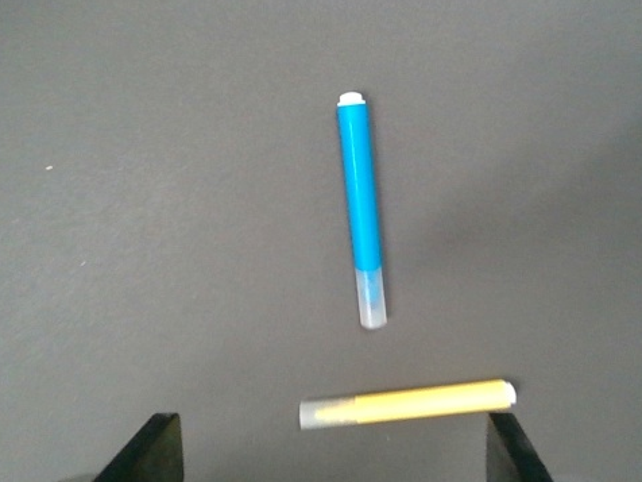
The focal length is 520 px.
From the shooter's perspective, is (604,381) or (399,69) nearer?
(399,69)

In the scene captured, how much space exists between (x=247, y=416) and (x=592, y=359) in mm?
218

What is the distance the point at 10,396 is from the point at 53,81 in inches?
7.69

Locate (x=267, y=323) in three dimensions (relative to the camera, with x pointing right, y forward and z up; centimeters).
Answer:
(-3.2, 31.7, -5.0)

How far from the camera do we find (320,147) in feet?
0.967

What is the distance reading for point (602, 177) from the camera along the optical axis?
0.287 meters

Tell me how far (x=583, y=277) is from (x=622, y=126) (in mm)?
89

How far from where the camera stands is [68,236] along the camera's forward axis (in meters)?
0.314

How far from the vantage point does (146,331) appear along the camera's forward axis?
0.323 metres

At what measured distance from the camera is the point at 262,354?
32.2 cm

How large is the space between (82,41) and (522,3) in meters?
0.238

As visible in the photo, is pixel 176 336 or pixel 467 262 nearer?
pixel 467 262

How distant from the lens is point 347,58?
0.284 meters

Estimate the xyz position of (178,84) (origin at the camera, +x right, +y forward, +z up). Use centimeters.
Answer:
(-7.8, 29.3, 8.6)

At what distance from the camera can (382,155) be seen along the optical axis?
29.3cm

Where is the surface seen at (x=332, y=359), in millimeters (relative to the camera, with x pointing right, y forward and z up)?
(7, 320, -73)

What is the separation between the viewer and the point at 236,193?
30.3 centimetres

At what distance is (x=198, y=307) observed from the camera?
0.318 m

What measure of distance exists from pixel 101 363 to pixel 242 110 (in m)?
0.178

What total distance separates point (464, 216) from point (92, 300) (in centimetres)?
22.6

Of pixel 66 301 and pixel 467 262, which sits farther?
pixel 66 301
